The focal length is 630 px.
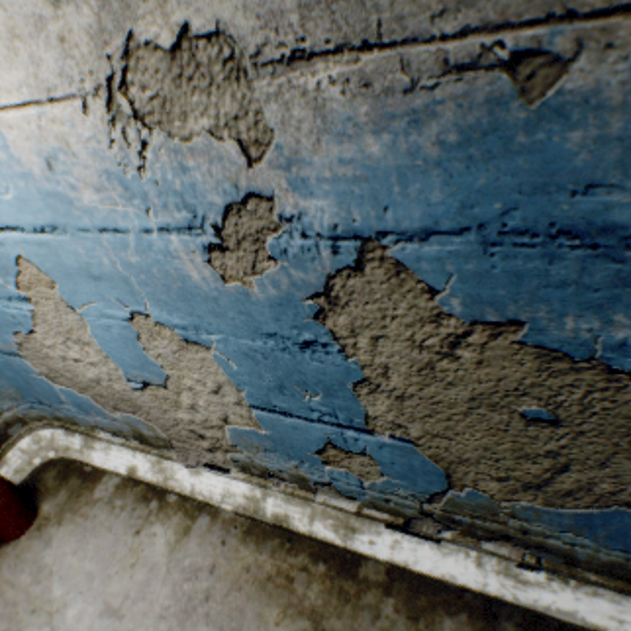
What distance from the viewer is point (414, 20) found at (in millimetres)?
914

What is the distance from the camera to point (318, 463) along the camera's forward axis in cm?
194

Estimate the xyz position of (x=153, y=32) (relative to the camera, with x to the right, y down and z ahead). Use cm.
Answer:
(-28, -47, 109)

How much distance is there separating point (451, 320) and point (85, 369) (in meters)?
1.46

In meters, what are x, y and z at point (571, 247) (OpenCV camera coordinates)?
(0.40, -0.10, 1.06)

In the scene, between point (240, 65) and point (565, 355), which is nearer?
point (240, 65)

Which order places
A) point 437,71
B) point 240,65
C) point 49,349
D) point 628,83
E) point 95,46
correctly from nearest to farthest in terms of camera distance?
point 628,83
point 437,71
point 240,65
point 95,46
point 49,349

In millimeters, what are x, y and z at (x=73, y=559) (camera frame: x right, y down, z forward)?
(-981, 988, 2354)

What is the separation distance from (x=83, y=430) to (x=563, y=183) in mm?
2284

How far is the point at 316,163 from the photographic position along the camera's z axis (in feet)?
3.75

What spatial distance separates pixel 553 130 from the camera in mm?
943

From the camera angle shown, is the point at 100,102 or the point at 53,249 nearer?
the point at 100,102

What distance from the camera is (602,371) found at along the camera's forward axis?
121cm

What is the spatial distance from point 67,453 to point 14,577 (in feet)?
1.92

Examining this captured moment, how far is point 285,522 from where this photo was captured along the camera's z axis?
2192 mm

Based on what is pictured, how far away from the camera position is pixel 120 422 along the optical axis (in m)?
2.42

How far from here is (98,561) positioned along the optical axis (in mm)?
2318

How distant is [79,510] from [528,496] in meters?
1.85

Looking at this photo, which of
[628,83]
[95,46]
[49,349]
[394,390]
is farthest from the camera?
[49,349]

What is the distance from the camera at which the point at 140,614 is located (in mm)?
2106

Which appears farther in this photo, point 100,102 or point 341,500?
point 341,500

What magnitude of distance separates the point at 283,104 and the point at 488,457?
3.14ft

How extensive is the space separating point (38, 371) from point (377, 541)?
148cm
